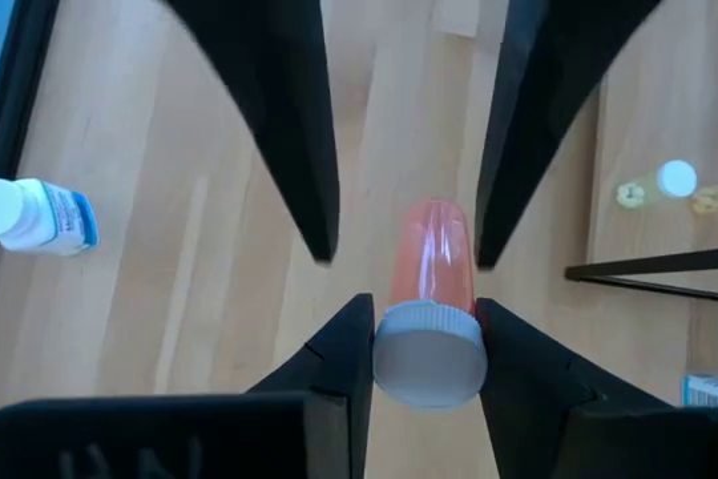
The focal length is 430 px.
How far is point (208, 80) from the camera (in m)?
0.387
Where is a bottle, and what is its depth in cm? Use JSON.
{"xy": [29, 213], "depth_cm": 29.3}
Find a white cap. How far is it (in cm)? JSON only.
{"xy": [431, 363], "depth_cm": 9.7}
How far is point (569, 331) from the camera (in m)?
0.392
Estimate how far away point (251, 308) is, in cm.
36.7
